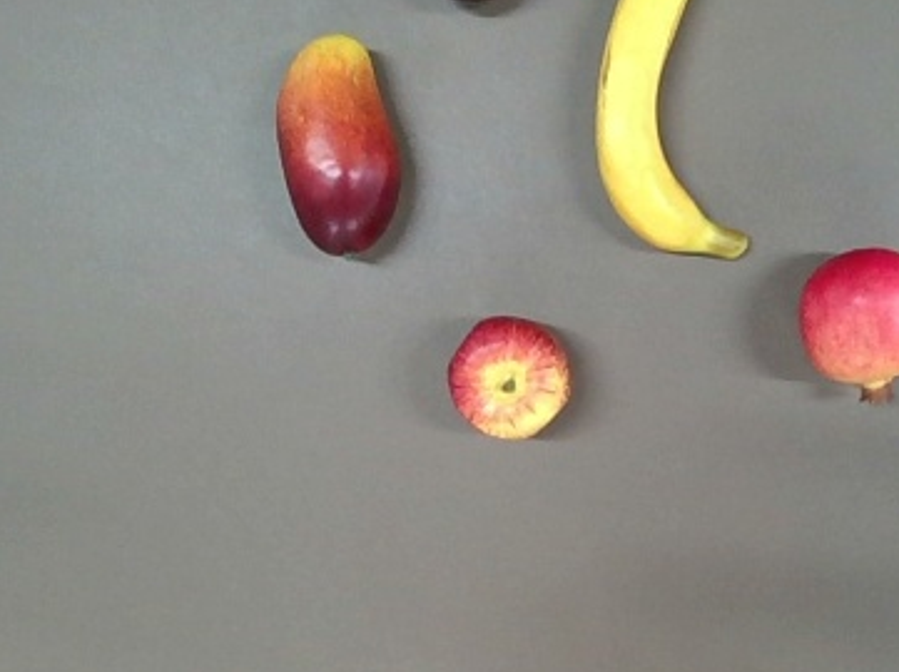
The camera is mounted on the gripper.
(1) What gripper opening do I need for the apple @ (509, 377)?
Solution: About 70 mm.
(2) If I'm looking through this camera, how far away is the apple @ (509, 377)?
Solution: About 549 mm.
